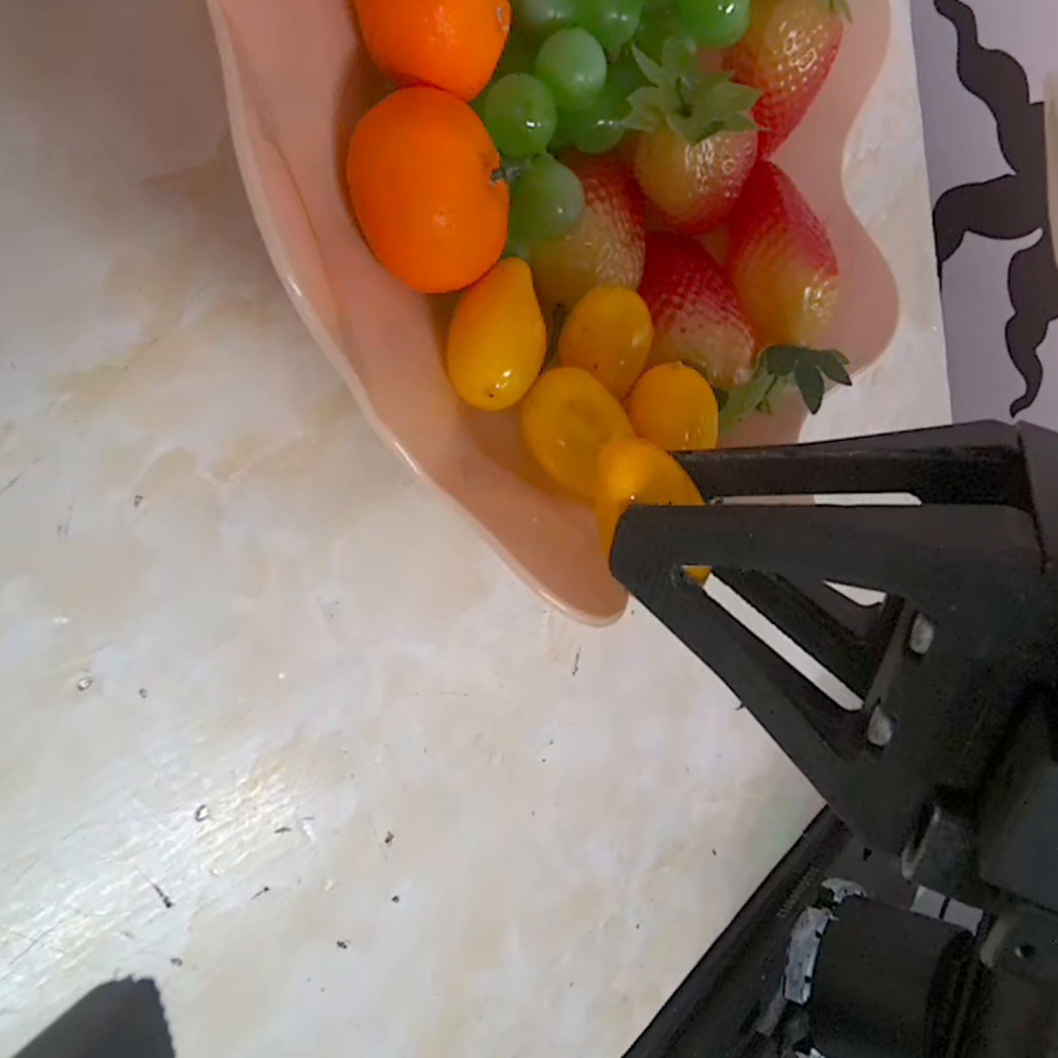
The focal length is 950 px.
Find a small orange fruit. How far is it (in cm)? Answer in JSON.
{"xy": [424, 172], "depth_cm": 21.1}
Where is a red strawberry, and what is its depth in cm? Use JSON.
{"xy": [688, 289], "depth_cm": 28.0}
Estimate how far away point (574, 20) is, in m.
0.250
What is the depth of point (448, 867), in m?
0.268
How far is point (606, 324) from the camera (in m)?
0.249
